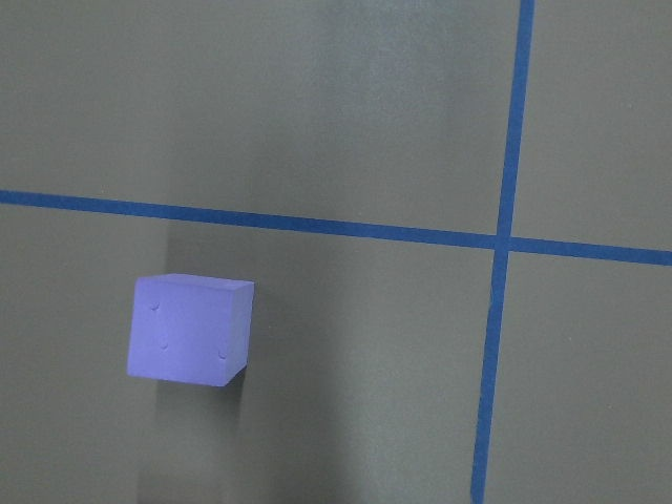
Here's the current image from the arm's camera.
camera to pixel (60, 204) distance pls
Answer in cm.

35.8

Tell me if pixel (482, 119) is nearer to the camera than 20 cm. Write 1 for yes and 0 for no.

0

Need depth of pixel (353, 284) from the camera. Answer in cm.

34.7

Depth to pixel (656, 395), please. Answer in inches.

13.3

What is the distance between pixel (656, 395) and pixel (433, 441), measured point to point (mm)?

159

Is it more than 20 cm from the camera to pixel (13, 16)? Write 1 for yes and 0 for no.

1

